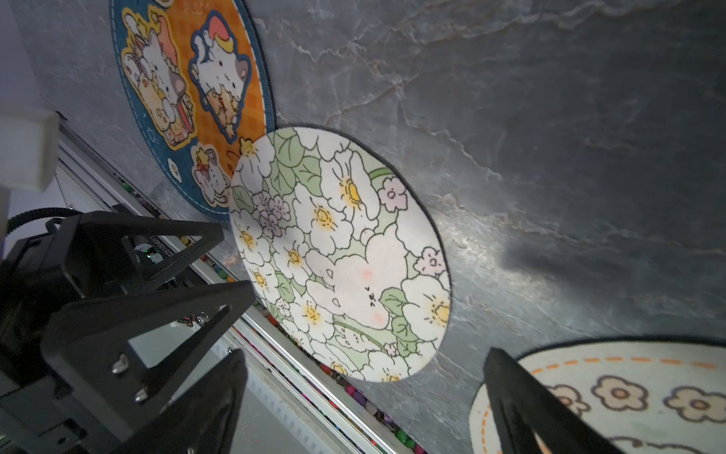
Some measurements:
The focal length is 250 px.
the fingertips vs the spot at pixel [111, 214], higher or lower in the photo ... lower
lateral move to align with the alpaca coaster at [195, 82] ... left: 5 inches
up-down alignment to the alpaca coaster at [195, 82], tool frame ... up: 4 inches
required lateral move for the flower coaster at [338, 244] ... left
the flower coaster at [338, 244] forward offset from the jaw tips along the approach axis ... 3 inches
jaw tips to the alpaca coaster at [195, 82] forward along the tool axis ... 5 inches
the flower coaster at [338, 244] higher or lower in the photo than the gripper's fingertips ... higher
